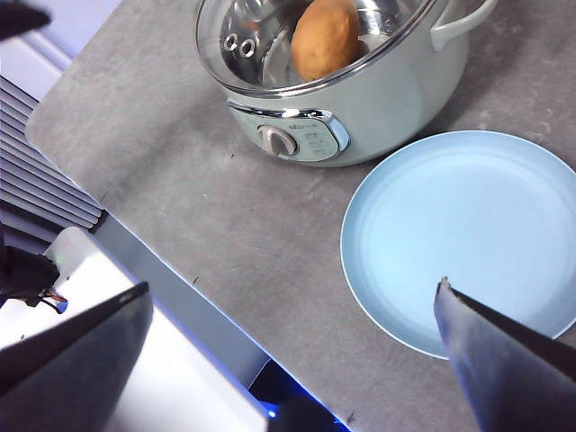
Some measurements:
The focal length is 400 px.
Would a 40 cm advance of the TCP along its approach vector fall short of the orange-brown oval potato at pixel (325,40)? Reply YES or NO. NO
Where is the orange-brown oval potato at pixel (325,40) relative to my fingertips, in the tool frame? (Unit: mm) Shift 29 mm right, 87 mm up and 301 mm forward.
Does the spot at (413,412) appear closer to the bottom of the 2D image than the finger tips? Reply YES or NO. YES.
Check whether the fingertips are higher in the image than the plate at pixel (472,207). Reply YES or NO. NO.
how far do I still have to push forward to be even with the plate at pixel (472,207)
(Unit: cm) The plate at pixel (472,207): 22.4 cm.
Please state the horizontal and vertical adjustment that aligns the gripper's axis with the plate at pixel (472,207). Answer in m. To center the plate at pixel (472,207) on the tool axis, the gripper moves 0.158 m right and 0.052 m down.
